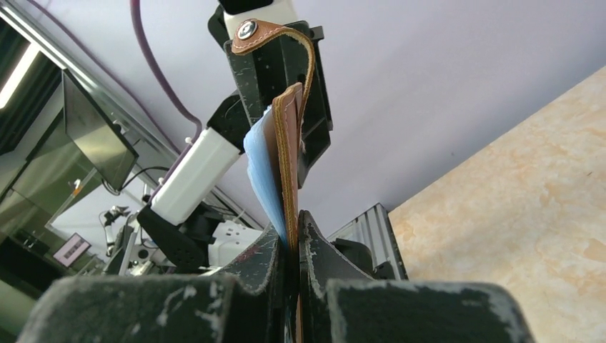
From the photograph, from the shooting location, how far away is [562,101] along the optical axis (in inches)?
23.06

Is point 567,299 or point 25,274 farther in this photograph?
point 25,274

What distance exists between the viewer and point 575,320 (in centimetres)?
34.0

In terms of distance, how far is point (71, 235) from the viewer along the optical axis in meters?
3.242

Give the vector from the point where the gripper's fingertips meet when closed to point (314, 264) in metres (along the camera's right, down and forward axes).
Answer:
(0.007, 0.004, -0.066)

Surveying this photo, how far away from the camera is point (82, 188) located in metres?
3.315

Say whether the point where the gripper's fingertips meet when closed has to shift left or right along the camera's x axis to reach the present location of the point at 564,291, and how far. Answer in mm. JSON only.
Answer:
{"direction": "right", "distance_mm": 317}

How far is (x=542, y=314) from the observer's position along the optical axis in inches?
14.46

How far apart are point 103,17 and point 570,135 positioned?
928 millimetres

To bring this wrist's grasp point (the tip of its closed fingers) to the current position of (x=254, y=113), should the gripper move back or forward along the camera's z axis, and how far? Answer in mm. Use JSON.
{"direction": "forward", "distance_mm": 109}

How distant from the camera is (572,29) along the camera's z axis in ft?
1.936

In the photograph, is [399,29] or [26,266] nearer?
[399,29]

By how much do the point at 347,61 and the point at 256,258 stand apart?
63.3 cm

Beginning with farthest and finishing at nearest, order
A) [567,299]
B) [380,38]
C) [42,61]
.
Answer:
[42,61] > [380,38] > [567,299]

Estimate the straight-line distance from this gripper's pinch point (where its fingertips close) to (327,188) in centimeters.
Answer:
65.1

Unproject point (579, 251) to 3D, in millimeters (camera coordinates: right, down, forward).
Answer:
(348, 98, 385)

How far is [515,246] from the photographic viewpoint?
1.475ft

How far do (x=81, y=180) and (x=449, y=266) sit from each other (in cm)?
380.5

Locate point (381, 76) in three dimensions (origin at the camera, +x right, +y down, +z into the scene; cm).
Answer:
(16.7, -20.8, 66.1)

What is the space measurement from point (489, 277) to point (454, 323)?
0.507 m

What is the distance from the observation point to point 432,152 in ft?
2.385

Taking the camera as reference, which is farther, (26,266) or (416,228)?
(26,266)

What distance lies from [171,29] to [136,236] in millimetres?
436

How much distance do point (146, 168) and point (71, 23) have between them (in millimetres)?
349

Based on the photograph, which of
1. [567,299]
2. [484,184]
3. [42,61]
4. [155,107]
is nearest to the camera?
[567,299]

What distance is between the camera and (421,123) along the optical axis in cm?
69.8

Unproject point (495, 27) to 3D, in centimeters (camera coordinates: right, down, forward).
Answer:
(37.8, -28.7, 60.0)
